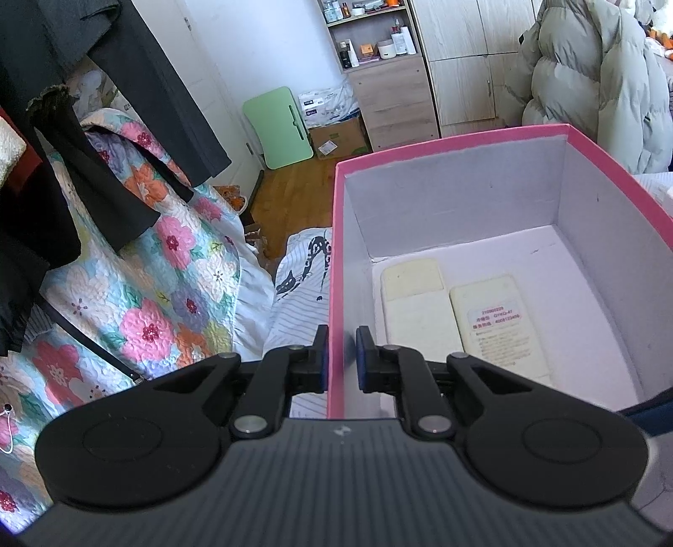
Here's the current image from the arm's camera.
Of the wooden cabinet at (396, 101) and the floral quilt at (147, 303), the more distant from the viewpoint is the wooden cabinet.
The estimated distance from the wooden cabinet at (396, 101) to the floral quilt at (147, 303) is 6 feet.
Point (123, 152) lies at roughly 2 feet from the camera.
